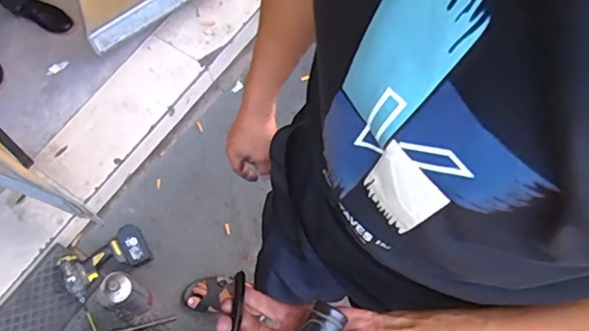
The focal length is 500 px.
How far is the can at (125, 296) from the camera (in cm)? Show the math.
Endpoints: (103, 278), (146, 312)
Actual size ≈ 15.4 cm
Apparent size = √((146 - 103)² + (312 - 278)²) = 55 px
Distance from the camera = focal length · actual size / apparent size = 500 · 15.4 / 55 = 140.0 cm
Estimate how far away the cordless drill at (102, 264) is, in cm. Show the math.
Endpoints: (61, 285), (146, 242)
Actual size ≈ 28.6 cm
Apparent size = √((146 - 61)² + (285 - 242)²) = 95 px
Distance from the camera = focal length · actual size / apparent size = 500 · 28.6 / 95 = 150.5 cm
